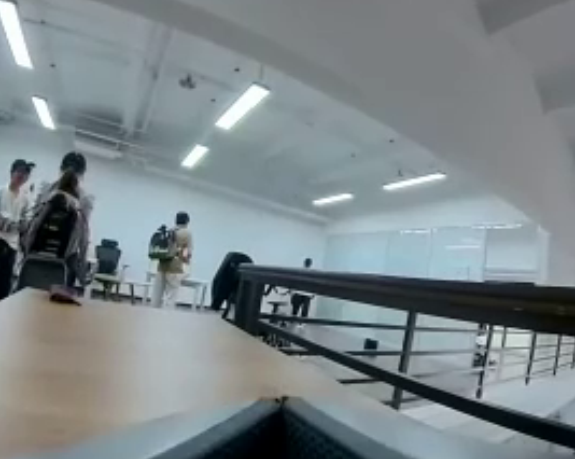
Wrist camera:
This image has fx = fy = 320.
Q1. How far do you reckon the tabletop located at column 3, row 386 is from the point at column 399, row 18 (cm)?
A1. The Euclidean distance from the tabletop located at column 3, row 386 to the point at column 399, row 18 measures 292 cm.

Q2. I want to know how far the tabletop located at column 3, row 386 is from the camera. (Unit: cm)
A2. Seen from the camera, the tabletop located at column 3, row 386 lies at a depth of 35 cm.

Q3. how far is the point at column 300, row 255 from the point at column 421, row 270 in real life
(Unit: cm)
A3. Between the point at column 421, row 270 and the point at column 300, row 255, the distance is 253 cm.

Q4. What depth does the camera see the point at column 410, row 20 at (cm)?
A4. The depth of the point at column 410, row 20 is 227 cm.

